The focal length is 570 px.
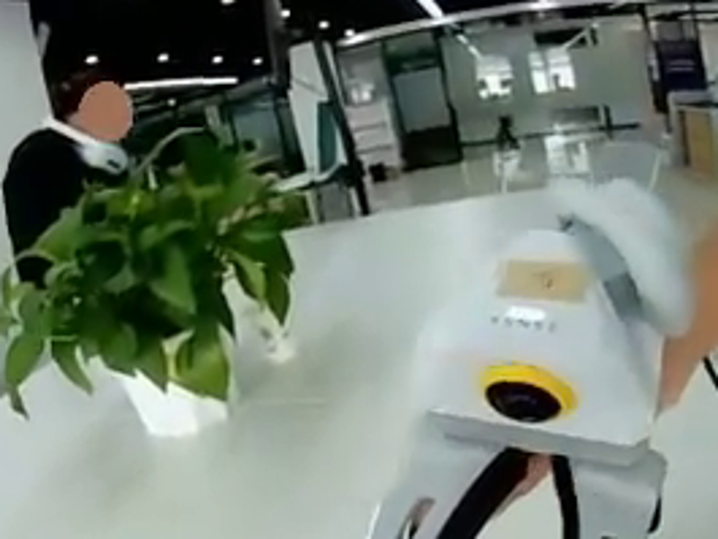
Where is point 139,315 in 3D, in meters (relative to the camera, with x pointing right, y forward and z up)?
(-0.218, 0.539, -0.041)

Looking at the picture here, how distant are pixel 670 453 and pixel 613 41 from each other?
6.11m

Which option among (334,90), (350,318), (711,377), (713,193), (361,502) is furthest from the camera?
(713,193)

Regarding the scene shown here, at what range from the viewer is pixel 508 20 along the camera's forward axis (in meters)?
5.52

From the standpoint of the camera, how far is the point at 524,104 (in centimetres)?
573.0

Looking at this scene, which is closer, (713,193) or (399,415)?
(399,415)

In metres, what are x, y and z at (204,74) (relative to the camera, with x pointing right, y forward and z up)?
(-1.556, 5.551, 2.060)

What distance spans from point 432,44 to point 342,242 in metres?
4.89

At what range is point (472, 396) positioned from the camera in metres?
0.17

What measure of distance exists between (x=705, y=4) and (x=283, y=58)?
18.284 ft

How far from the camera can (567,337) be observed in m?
0.14

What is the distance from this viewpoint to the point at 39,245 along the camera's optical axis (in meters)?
0.61

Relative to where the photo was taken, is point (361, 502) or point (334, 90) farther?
point (334, 90)

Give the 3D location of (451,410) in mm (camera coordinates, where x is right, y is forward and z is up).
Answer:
(30, 178, -45)

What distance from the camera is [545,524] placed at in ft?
1.25

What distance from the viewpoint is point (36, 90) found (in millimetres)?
3139

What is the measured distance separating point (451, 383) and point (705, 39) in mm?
6711

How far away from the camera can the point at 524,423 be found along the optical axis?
0.525ft

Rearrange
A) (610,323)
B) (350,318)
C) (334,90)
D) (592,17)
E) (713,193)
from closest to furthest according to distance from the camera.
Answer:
(610,323) → (350,318) → (334,90) → (713,193) → (592,17)

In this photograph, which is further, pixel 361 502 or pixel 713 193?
pixel 713 193

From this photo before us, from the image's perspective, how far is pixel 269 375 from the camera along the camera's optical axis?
0.76 meters

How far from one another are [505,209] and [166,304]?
110.5 centimetres

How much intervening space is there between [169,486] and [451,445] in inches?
17.47
